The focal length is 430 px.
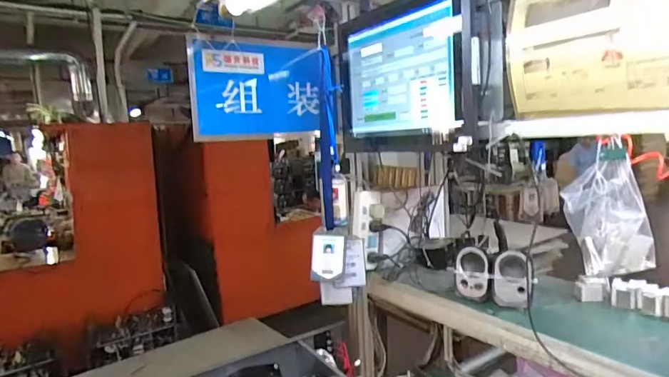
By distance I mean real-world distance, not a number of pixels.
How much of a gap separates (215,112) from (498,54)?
598mm

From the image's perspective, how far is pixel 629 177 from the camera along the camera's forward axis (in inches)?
36.99

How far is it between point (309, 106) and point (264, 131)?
0.450ft

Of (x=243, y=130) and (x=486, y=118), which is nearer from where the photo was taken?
(x=486, y=118)

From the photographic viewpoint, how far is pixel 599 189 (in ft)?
3.207

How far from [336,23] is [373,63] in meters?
0.239

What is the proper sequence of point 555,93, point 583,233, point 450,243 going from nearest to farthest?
point 555,93 → point 583,233 → point 450,243

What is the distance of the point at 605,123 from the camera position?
1.997 feet

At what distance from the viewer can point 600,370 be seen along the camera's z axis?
26.87 inches

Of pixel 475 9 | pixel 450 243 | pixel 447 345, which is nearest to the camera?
pixel 475 9

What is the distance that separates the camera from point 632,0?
0.537 m

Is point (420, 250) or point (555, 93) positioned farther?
point (420, 250)

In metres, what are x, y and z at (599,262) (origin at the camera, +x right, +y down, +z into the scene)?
(0.583, 0.162, 0.941)

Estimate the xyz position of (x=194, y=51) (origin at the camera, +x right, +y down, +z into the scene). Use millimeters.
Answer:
(-300, -292, 915)

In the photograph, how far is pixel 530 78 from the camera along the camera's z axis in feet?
2.154

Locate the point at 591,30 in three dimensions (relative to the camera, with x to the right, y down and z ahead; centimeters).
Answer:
(34.6, -21.3, 57.6)

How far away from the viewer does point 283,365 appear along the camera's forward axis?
1058mm

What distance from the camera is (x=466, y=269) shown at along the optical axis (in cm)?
94.9

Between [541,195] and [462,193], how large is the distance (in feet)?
1.167

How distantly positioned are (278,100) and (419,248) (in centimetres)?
53.5

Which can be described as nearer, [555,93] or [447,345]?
[555,93]

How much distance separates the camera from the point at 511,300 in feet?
2.877

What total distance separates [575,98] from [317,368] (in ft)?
2.670
